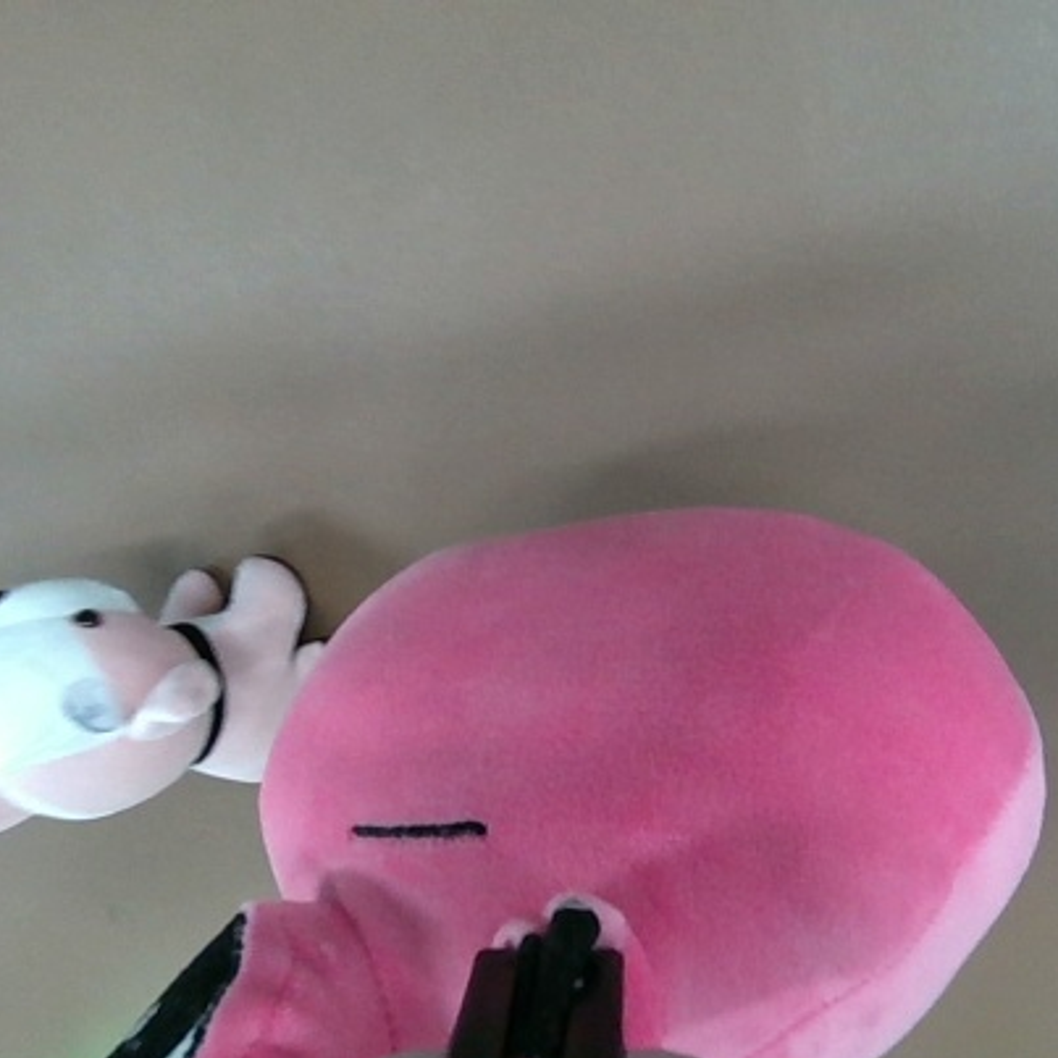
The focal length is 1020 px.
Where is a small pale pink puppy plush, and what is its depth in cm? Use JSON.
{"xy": [87, 702], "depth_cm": 43.4}
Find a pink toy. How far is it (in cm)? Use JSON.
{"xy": [728, 728], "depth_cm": 19.1}
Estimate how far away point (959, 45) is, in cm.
35.9
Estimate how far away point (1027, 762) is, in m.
0.203
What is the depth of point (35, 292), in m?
0.539
